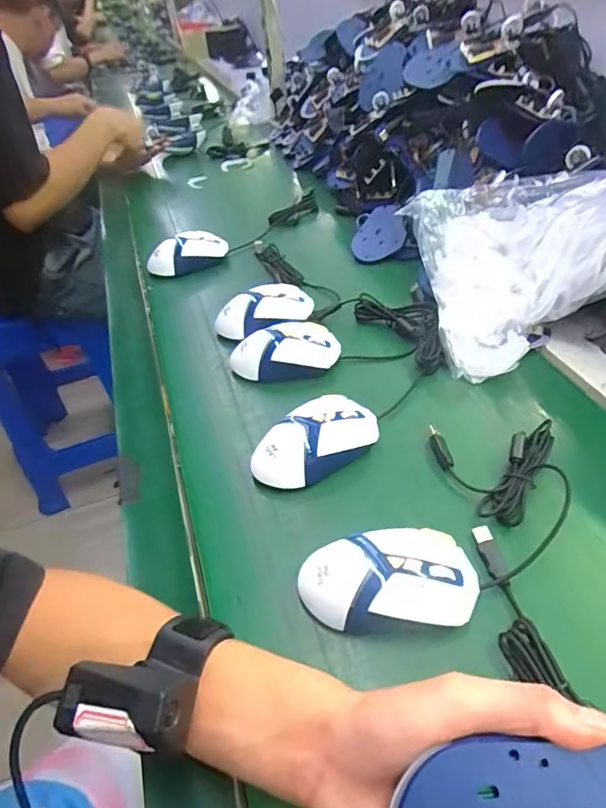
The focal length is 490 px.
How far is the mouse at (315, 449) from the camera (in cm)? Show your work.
Opposite edges: (254, 479), (369, 409)
Real span ≈ 12.1 cm
Span in the image = √((369 − 254)² + (479 − 409)²) = 135 px
Depth = focal length × real span / span in the image = 490 × 12.1 / 135 = 43.9 cm
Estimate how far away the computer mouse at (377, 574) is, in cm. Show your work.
Opposite edges: (297, 583), (478, 575)
Real span ≈ 12.8 cm
Span in the image = √((478 − 297)² + (583 − 575)²) = 181 px
Depth = focal length × real span / span in the image = 490 × 12.8 / 181 = 34.7 cm
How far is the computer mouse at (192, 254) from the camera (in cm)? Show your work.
Opposite edges: (146, 266), (227, 242)
Real span ≈ 12.9 cm
Span in the image = √((227 − 146)² + (266 − 242)²) = 84 px
Depth = focal length × real span / span in the image = 490 × 12.9 / 84 = 75.2 cm
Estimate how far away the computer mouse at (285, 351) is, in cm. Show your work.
Opposite edges: (230, 358), (341, 346)
Real span ≈ 12.4 cm
Span in the image = √((341 − 230)² + (358 − 346)²) = 112 px
Depth = focal length × real span / span in the image = 490 × 12.4 / 112 = 54.2 cm
